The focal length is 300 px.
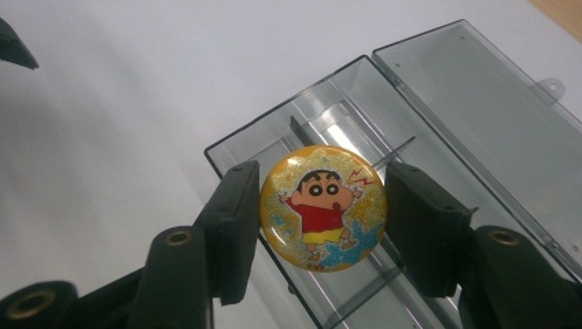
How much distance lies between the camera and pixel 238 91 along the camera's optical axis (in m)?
0.238

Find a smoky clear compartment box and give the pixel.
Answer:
(275, 147)

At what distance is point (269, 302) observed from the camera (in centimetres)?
18.7

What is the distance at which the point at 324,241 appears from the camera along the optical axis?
8.5 centimetres

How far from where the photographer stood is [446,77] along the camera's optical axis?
245mm

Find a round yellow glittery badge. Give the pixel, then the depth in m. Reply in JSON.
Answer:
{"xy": [323, 207], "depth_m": 0.084}

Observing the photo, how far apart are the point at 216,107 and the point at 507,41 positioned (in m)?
0.256

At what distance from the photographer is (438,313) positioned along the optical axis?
0.184 m

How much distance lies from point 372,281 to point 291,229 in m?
0.130

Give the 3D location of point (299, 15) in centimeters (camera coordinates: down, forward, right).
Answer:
(-13.2, 26.4, 0.8)

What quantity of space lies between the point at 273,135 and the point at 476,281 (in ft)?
0.530

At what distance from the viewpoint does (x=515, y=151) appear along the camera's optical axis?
22.5 cm

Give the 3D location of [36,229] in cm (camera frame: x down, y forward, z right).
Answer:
(4.4, 19.8, -17.0)

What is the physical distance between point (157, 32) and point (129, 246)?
178 millimetres

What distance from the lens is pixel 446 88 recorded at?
0.242 metres

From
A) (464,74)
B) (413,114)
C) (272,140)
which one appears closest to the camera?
(413,114)

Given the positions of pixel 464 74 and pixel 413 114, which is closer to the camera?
pixel 413 114

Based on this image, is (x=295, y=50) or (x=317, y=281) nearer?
(x=317, y=281)

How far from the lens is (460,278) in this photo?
2.67 inches
